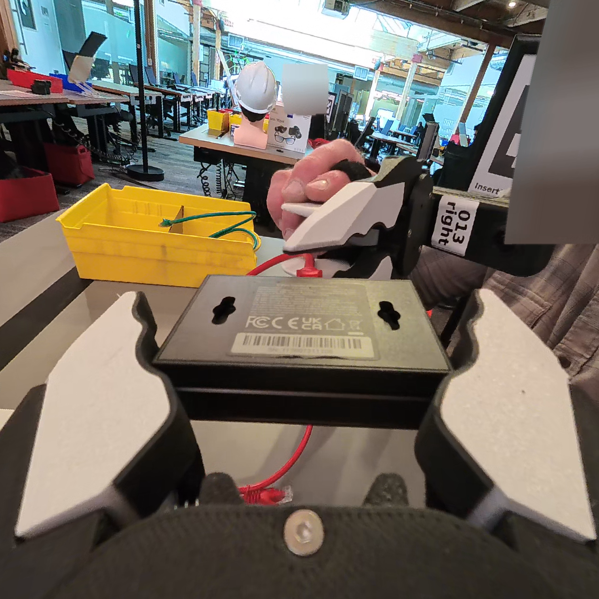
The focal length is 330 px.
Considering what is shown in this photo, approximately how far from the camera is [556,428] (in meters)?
0.07

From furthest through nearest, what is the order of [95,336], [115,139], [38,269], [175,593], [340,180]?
[115,139] > [38,269] > [340,180] > [95,336] > [175,593]

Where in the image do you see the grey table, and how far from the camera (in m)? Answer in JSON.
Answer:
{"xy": [2, 321], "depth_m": 0.431}

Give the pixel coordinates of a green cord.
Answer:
[228,214]

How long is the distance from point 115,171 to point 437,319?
3.66 m

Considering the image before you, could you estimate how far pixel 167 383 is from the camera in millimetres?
79

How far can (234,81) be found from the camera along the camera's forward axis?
1673 mm

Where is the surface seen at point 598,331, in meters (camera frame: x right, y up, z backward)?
(0.269, -0.029, -0.286)

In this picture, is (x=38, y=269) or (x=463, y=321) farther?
(x=38, y=269)

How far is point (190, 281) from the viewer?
0.57 m

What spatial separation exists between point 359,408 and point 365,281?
4.9 centimetres

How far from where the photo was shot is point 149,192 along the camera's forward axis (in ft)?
2.17

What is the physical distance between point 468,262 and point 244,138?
1.68m

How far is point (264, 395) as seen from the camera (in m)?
0.09

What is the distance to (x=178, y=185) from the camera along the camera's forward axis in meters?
3.67

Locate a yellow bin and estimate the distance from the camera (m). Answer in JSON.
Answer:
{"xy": [153, 250], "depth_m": 0.522}

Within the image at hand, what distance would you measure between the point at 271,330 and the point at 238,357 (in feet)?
0.05

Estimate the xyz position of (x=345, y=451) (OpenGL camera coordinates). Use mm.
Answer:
(51, -167, -354)

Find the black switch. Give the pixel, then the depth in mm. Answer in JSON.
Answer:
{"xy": [302, 334], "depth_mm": 99}

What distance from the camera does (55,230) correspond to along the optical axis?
667mm

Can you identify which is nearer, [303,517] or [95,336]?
[303,517]
